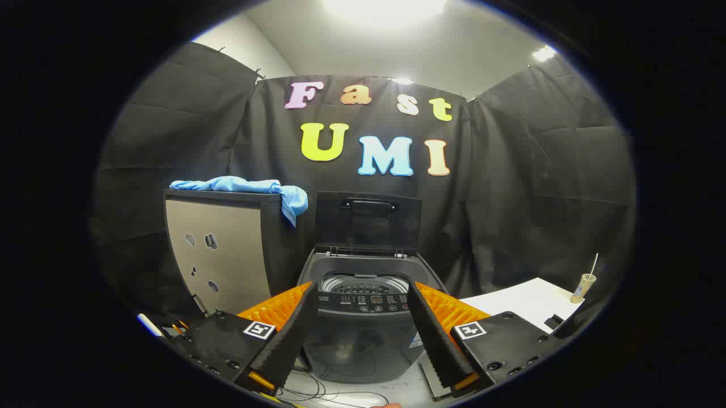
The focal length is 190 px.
nearer of the light blue garment and the lid @ (364,221) ... light blue garment
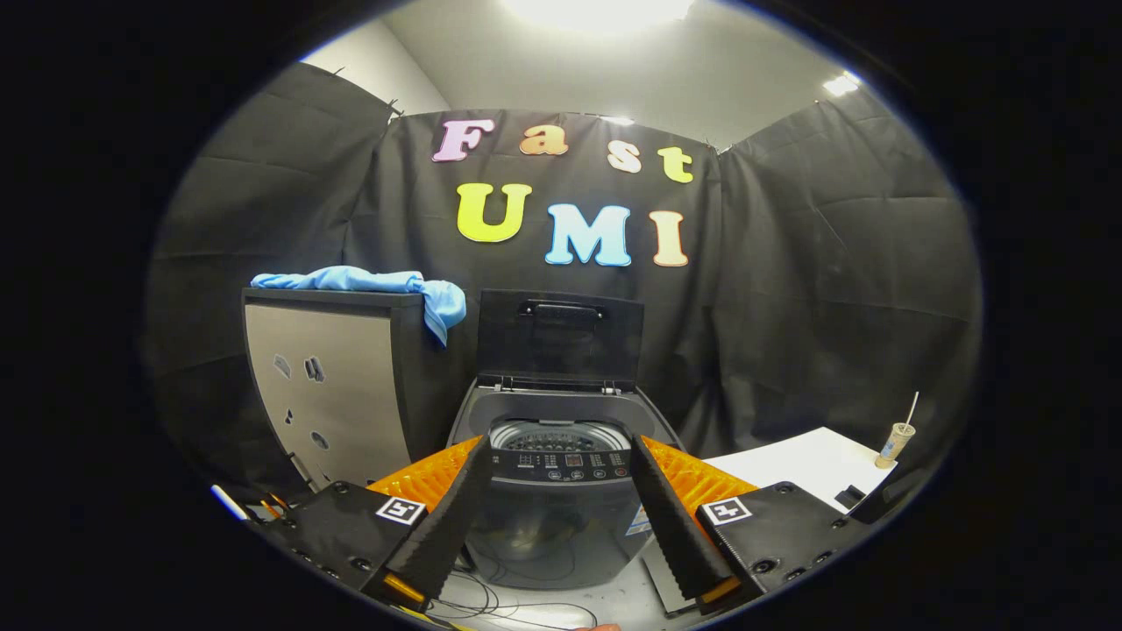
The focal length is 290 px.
nearer of the washing machine and the light blue garment @ (340,277) ... light blue garment
